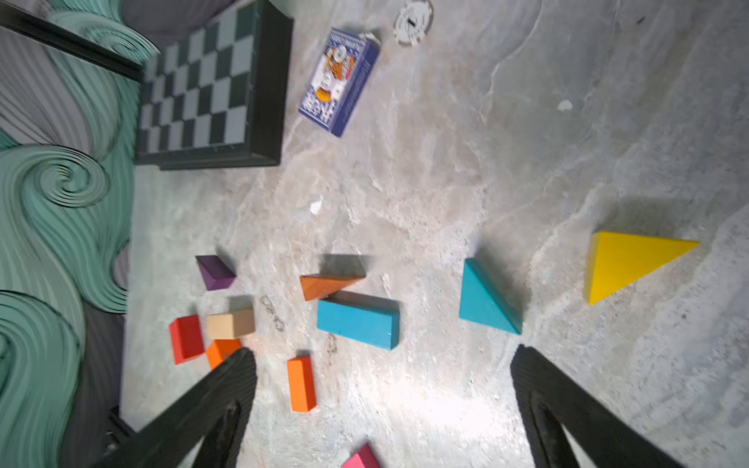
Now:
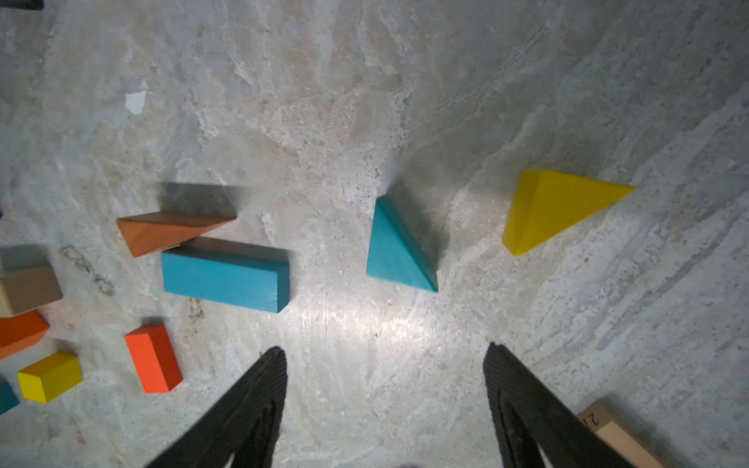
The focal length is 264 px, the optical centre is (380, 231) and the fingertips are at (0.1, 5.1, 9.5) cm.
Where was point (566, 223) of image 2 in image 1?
[635, 275]
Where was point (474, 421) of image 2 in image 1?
out of view
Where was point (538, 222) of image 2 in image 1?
[605, 274]
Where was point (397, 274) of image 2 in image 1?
[484, 318]
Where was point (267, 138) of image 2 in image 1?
[389, 222]
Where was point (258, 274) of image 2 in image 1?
[378, 317]
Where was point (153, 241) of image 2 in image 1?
[318, 290]
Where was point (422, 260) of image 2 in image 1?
[505, 308]
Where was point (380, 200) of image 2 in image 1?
[468, 260]
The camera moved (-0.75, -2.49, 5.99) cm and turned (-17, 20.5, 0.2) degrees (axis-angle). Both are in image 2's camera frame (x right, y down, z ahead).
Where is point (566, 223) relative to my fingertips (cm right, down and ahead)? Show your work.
Same point in image 1: (635, 275)
Lens distortion: small
Corrected for the turn = (635, 275) rotated by (17, -20.5, -0.2) degrees = (494, 194)
Parallax in x = 494 - 566 = -72 px
Pixels from centre = 494 - 380 = 114 px
Depth = (focal length * move right - pixels from centre * move ahead) / parallax = (264 * (-0.75) - 114 * 5.99) / (-72) = (-198 - 682.86) / (-72) = -880.86 / (-72) = 12.2 cm
Right of the camera = (x - centre x) * depth / focal length = (566 - 380) * 12.2 / 264 = 8.6 cm
Down from the camera = (y - centre y) * depth / focal length = (223 - 231) * 12.2 / 264 = -0.4 cm
Offset = (right, down, depth) - fingertips = (8.6, -0.4, 12.2) - (0.1, 5.1, 9.5) = (8.5, -5.5, 2.7) cm
Between the fingers? no
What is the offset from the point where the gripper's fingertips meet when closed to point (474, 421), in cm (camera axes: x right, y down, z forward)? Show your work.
Same point in image 1: out of view, so can't triangulate
Depth by eye ≈ 18.1 cm
Right of the camera ≈ 6.5 cm
Down from the camera ≈ 12.2 cm
Offset = (right, down, depth) - fingertips = (6.5, 12.2, 18.1) - (0.1, 5.1, 9.5) = (6.4, 7.1, 8.6) cm
Between the fingers? no
